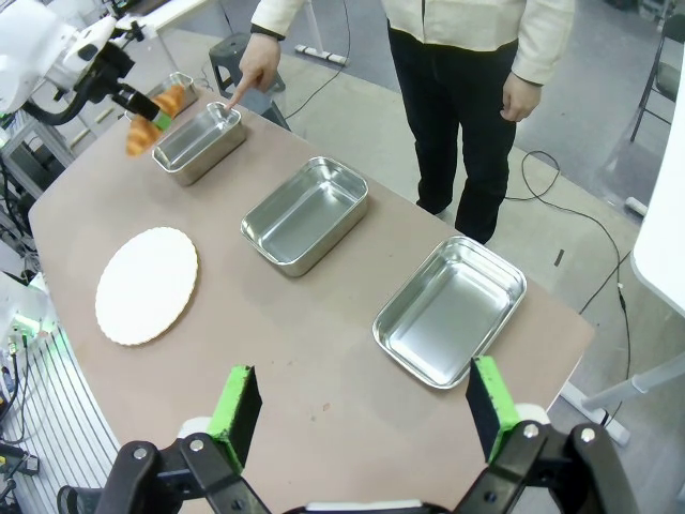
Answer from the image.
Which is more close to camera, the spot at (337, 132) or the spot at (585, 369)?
the spot at (585, 369)
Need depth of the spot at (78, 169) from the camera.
roughly 86.3 cm
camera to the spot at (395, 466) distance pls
roughly 42.0 cm
